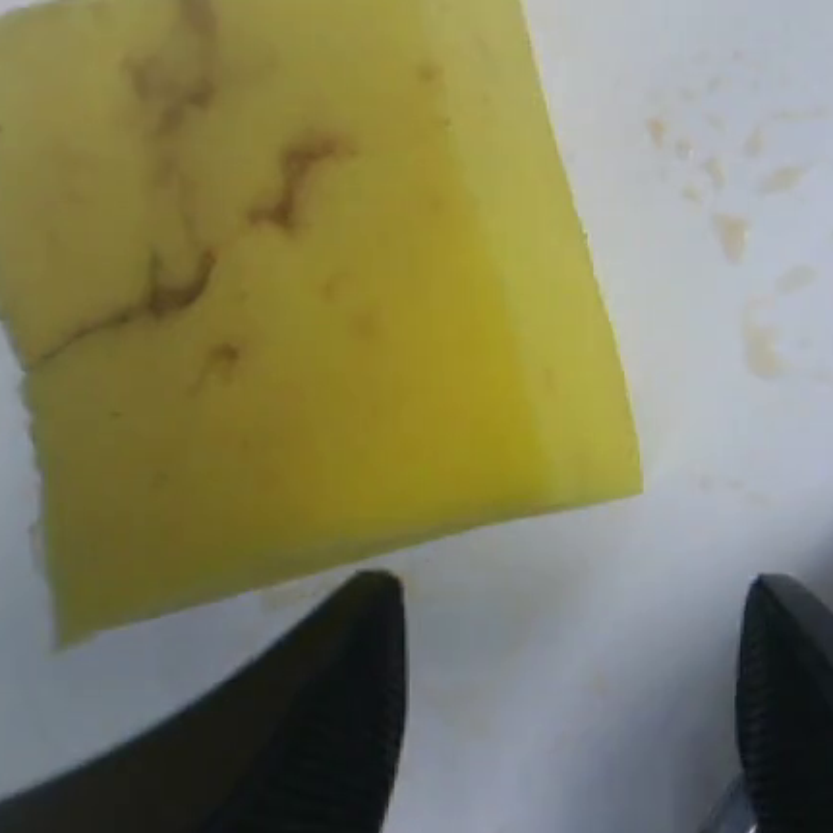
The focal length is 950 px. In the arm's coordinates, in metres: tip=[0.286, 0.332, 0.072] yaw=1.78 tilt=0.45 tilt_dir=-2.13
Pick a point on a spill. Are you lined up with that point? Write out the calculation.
Spill: pixel (733, 234)
Where the gripper would land: (687, 571)
Error right in the image ≈ 0.007 m
Error up in the image ≈ 0.069 m
Image right, in the arm's axes = (cos(yaw), sin(yaw)) = (cos(1.78), sin(1.78)) = (-0.208, 0.978)
Image up, in the arm's axes = (-sin(yaw), cos(yaw)) = (-0.978, -0.208)
Move = error right × image right + error up × image up = 0.007 × (-0.208, 0.978) + 0.069 × (-0.978, -0.208) = (-0.069, -0.008) m
New position = tip + move = (0.286, 0.332) + (-0.069, -0.008) = (0.217, 0.324) m
Distance to move = √((-0.069)² + (-0.008)²) = 0.069 m
Lined up (within 0.02 m)? 0.069 ≥ 0.02, so no
